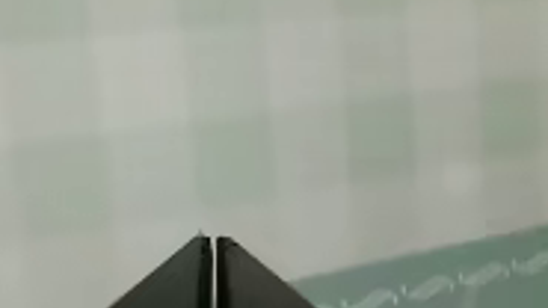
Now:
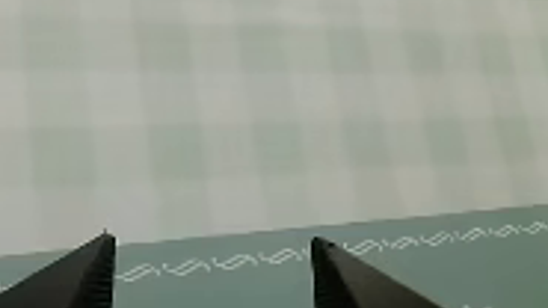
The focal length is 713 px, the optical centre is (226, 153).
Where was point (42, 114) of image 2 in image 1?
[28, 119]
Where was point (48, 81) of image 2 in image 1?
[35, 65]
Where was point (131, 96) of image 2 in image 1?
[163, 76]
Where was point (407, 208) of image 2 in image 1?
out of view
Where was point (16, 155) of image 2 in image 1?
out of view
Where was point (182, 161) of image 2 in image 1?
[236, 170]
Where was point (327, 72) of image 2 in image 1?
[461, 9]
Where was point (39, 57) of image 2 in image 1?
[19, 27]
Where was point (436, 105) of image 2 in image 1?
out of view
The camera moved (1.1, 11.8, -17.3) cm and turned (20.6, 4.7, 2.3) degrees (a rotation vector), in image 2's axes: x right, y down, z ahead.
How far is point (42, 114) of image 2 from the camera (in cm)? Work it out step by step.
Same point in image 1: (28, 119)
Lens distortion: small
Corrected for the turn = (28, 119) rotated by (-20.6, -4.7, -2.3) degrees = (-45, 396)
Parallax in y = 396 - 114 = 282 px
Pixels from centre = 396 - 153 = 243 px
Depth = (focal length * move down - pixels from centre * move ahead) / parallax = (713 * 11.8 - 243 * (-17.3)) / 282 = (8413.4 - (-4203.9)) / 282 = 12617.3 / 282 = 44.7 cm
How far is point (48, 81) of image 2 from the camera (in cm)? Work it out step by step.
Same point in image 1: (35, 65)
Lens distortion: small
Corrected for the turn = (35, 65) rotated by (-20.6, -4.7, -2.3) degrees = (-33, 336)
Parallax in y = 336 - 81 = 255 px
Pixels from centre = 336 - 153 = 183 px
Depth = (focal length * move down - pixels from centre * move ahead) / parallax = (713 * 11.8 - 183 * (-17.3)) / 255 = (8413.4 - (-3165.9)) / 255 = 11579.3 / 255 = 45.4 cm
